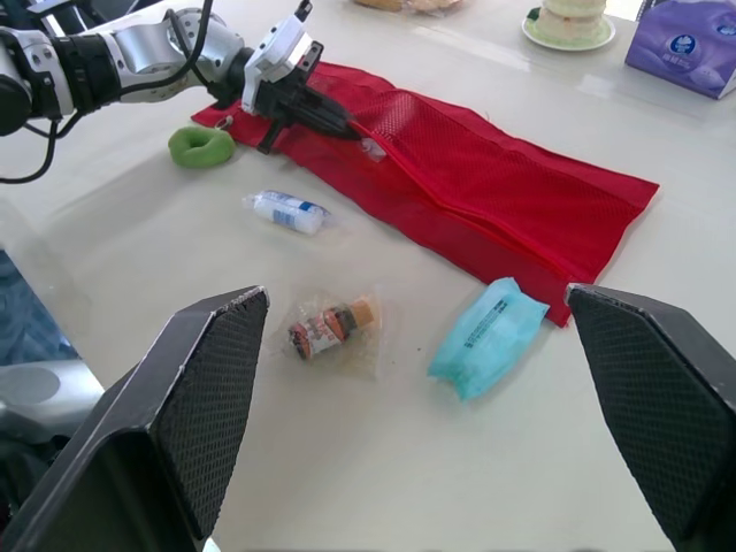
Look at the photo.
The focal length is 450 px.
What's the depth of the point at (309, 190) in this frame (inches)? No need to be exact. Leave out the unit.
18

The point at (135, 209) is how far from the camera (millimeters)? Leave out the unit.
453

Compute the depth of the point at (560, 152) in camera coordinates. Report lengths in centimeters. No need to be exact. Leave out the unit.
45

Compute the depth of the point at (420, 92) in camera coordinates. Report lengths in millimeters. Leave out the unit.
533

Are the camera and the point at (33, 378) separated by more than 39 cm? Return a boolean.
true

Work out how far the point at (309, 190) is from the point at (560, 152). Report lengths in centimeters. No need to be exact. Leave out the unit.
26

